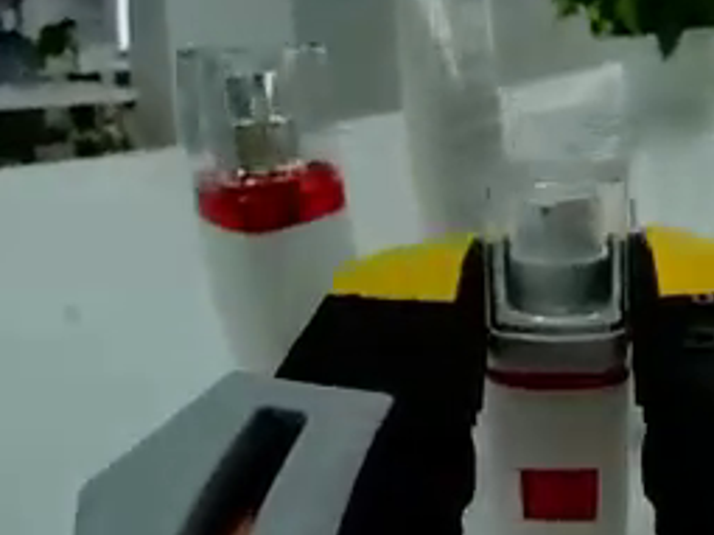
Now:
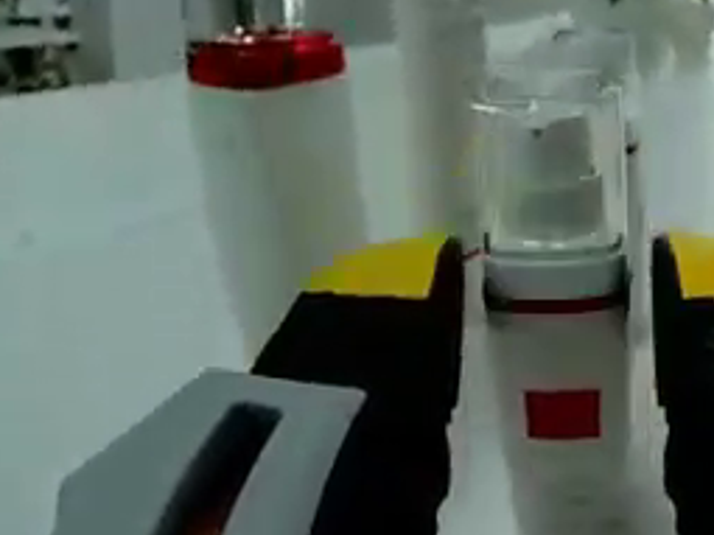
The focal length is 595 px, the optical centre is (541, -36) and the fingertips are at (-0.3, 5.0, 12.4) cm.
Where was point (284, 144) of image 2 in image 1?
[285, 284]
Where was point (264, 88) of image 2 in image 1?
[265, 231]
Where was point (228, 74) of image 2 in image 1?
[232, 216]
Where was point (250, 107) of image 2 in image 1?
[253, 250]
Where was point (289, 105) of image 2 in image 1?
[290, 245]
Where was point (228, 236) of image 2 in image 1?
[240, 356]
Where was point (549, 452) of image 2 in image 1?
[544, 534]
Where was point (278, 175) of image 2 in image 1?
[280, 313]
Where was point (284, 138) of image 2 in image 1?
[285, 279]
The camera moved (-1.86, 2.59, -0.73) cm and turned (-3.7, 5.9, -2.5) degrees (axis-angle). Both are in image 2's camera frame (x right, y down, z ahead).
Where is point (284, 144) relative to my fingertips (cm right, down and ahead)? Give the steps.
In image 1: (285, 284)
Lens distortion: too large to triangulate
Depth by eye ~ 13.5 cm
Right of the camera ~ -6.5 cm
Down from the camera ~ 4.5 cm
From the fingertips = (right, down, depth) - fingertips = (-6.5, 4.5, 13.5) - (-0.3, 5.0, 12.4) = (-6.2, -0.5, 1.1) cm
Between the fingers? no
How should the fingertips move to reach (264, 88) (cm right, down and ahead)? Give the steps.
In image 1: (265, 231)
Lens distortion: too large to triangulate
Depth by eye ~ 13.4 cm
Right of the camera ~ -6.9 cm
Down from the camera ~ 3.1 cm
From the fingertips = (right, down, depth) - fingertips = (-6.9, 3.1, 13.4) - (-0.3, 5.0, 12.4) = (-6.6, -1.9, 1.0) cm
Between the fingers? no
